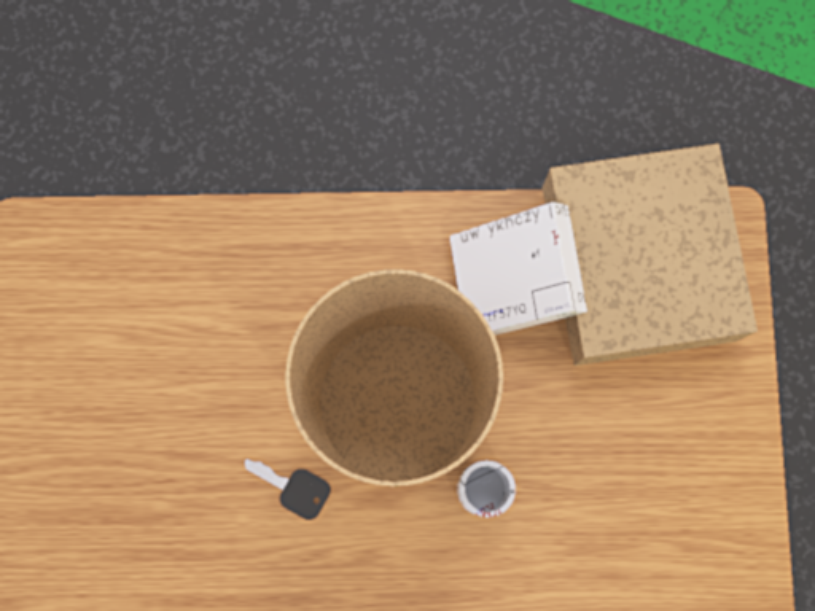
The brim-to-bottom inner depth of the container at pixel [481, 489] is 33 mm.
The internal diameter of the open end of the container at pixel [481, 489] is 27 mm.
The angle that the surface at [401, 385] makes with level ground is 0°.
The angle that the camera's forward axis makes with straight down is 10°.
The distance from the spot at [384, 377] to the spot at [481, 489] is 92 mm.
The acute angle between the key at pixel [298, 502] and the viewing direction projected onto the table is 60°.
